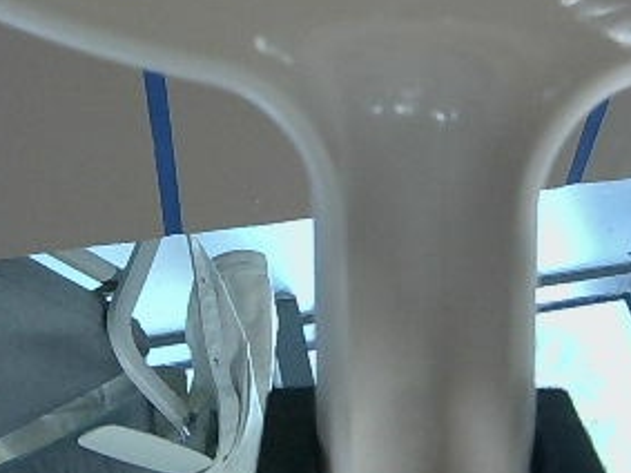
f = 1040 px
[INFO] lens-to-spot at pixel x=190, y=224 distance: 57.7 cm
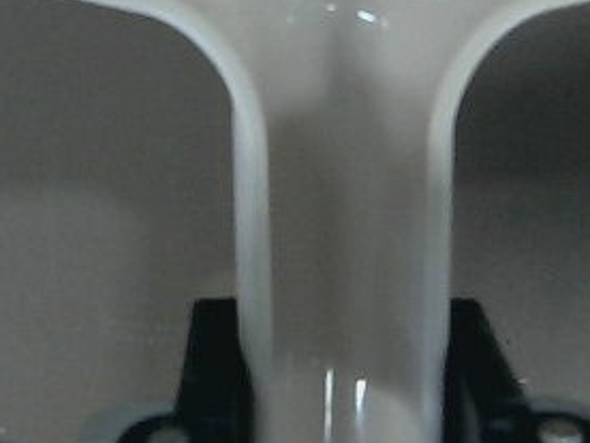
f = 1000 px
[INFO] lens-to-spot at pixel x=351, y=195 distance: 15.6 cm
